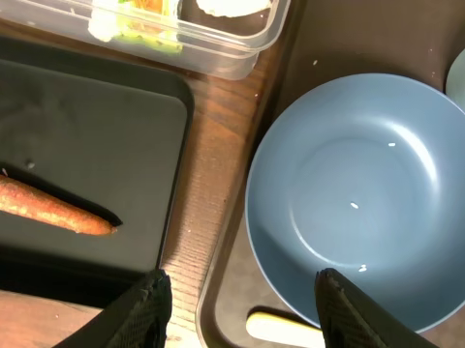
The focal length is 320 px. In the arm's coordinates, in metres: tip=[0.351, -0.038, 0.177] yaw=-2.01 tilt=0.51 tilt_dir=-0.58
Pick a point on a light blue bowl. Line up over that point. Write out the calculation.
Light blue bowl: at (377, 202)
Spot straight below the gripper: (222, 222)
Error right in the picture ~ 0.139 m
Error up in the picture ~ 0.019 m
Picture right, in the arm's axes = (cos(yaw), sin(yaw)) = (cos(-2.01), sin(-2.01)) = (-0.425, -0.905)
Picture up, in the arm's axes = (-sin(yaw), cos(yaw)) = (0.905, -0.425)
Move = error right * picture right + error up * picture up = 0.139 * (-0.425, -0.905) + 0.019 * (0.905, -0.425) = (-0.042, -0.134) m
New position = tip + move = (0.351, -0.038) + (-0.042, -0.134) = (0.309, -0.172) m
Distance to move = sqrt((-0.042)**2 + (-0.134)**2) = 0.140 m
Already lined up (within 0.02 m)? 0.140 >= 0.02, so no
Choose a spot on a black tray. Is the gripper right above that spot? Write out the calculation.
Black tray: at (67, 111)
Spot straight below the gripper: (222, 222)
Error right in the picture ~ -0.138 m
Error up in the picture ~ 0.096 m
Picture right, in the arm's axes = (cos(yaw), sin(yaw)) = (cos(-2.01), sin(-2.01)) = (-0.425, -0.905)
Picture up, in the arm's axes = (-sin(yaw), cos(yaw)) = (0.905, -0.425)
Move = error right * picture right + error up * picture up = -0.138 * (-0.425, -0.905) + 0.096 * (0.905, -0.425) = (0.146, 0.084) m
New position = tip + move = (0.351, -0.038) + (0.146, 0.084) = (0.497, 0.046) m
Distance to move = sqrt(0.146**2 + 0.084**2) = 0.168 m
Lined up (within 0.02 m)? 0.168 >= 0.02, so no
